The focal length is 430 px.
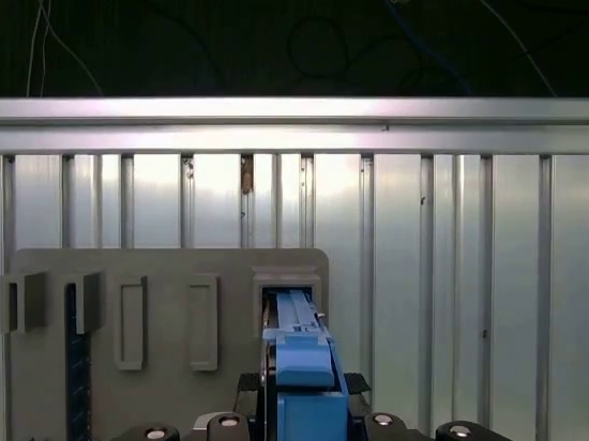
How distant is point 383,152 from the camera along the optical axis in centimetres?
29.0

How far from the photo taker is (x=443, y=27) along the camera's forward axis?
1.141 meters

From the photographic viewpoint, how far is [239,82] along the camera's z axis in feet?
3.647

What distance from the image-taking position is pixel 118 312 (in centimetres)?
26.1

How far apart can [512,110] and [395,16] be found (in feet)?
3.174

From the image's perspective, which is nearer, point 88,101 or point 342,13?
point 88,101

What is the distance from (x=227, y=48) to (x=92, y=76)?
363 mm

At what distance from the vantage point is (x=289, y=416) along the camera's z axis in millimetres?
122

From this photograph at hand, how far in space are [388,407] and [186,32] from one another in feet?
3.541

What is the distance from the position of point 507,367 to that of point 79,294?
0.281 metres

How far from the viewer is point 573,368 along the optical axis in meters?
0.293

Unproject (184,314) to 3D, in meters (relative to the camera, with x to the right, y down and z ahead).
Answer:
(-0.071, 0.061, 0.270)

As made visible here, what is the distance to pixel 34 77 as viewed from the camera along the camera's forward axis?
1.086 metres

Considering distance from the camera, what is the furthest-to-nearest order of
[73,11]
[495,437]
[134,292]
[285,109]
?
[73,11] > [285,109] > [134,292] > [495,437]

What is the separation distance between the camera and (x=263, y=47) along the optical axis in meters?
1.113

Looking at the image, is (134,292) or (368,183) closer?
(134,292)

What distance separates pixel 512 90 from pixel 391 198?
3.481ft

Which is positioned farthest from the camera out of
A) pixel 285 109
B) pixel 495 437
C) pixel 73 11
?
pixel 73 11

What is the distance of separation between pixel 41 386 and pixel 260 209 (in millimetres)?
186

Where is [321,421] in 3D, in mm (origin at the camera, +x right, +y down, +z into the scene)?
(8, 58, 123)

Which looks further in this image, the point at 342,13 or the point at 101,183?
the point at 342,13

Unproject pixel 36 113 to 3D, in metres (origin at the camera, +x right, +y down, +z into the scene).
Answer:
(-0.172, -0.071, 0.274)

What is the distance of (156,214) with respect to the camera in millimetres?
279
